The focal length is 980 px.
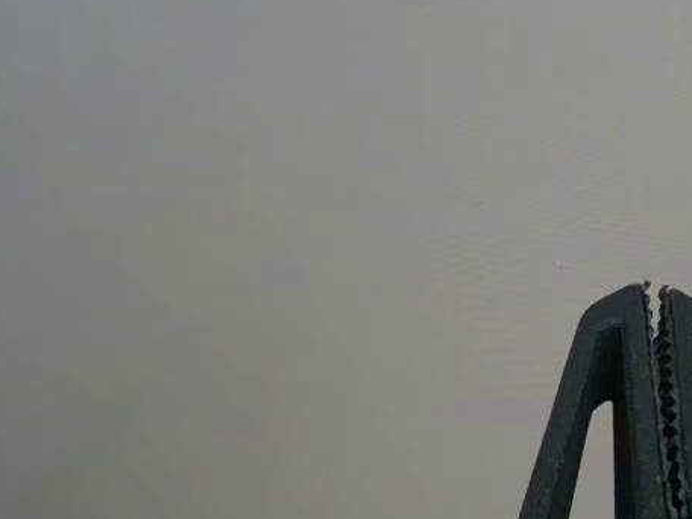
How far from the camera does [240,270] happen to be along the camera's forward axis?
537mm

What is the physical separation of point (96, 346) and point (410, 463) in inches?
7.38

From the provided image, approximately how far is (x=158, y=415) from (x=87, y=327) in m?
0.066

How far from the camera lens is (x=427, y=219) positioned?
1.653ft

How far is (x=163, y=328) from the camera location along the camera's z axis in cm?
56.5

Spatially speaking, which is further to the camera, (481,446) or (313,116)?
(481,446)

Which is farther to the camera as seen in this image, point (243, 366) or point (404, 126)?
point (243, 366)

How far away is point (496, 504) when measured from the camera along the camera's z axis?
0.595 metres

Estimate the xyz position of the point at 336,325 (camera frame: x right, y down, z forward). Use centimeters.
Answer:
(-0.4, 3.6, 54.6)

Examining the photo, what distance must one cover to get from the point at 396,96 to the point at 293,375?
0.582 feet

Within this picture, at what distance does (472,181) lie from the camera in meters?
0.489

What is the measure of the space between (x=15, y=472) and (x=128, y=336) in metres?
0.137

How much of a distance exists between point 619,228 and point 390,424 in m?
0.182

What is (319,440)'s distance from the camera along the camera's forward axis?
588 mm

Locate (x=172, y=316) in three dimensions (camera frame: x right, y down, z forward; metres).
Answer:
(-0.090, 0.032, 0.559)

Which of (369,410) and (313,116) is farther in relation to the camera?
(369,410)

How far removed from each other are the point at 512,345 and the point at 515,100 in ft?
0.457

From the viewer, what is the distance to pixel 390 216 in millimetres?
507

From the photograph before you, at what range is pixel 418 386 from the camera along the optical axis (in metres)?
0.558

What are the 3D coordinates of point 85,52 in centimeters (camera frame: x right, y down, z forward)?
(-11.4, -9.2, 49.1)

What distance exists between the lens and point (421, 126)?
1.575 feet
